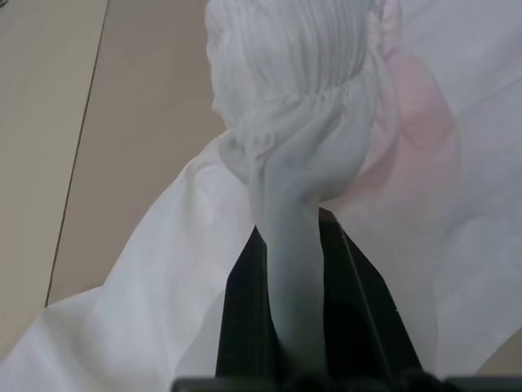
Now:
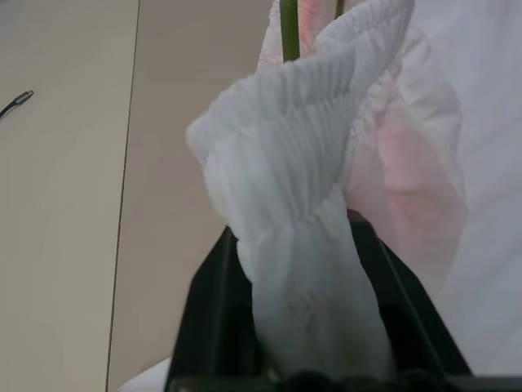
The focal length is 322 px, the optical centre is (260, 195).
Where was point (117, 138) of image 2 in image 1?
[85, 57]
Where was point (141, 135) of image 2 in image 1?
[109, 56]
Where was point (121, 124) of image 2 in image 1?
[90, 43]
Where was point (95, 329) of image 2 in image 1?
[41, 241]
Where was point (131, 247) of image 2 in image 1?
[85, 165]
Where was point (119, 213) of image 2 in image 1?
[77, 132]
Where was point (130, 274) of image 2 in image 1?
[80, 192]
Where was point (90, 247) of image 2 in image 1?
[45, 163]
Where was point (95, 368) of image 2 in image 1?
[36, 277]
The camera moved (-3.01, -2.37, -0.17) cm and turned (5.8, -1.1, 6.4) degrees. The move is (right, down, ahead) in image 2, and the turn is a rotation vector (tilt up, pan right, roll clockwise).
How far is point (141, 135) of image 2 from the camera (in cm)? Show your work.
Same point in image 1: (109, 56)
Lens distortion: small
Corrected for the turn = (109, 56) rotated by (-5.8, 1.1, -6.4) degrees = (109, 110)
Parallax in x = 109 − 141 = -32 px
Pixels from centre = 109 − 260 = -151 px
Depth = (focal length × move right − pixels from centre × move ahead) ÷ parallax = (322 × (-3.01) − (-151) × (-0.17)) ÷ (-32) = (-969.22 − 25.67) ÷ (-32) = -994.89 ÷ (-32) = 31.1 cm
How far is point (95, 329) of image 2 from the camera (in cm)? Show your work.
Same point in image 1: (41, 241)
Lens distortion: small
Corrected for the turn = (41, 241) rotated by (-5.8, 1.1, -6.4) degrees = (53, 298)
Parallax in x = 53 − 95 = -42 px
Pixels from centre = 53 − 260 = -207 px
Depth = (focal length × move right − pixels from centre × move ahead) ÷ parallax = (322 × (-3.01) − (-207) × (-0.17)) ÷ (-42) = (-969.22 − 35.19) ÷ (-42) = -1004.41 ÷ (-42) = 23.9 cm
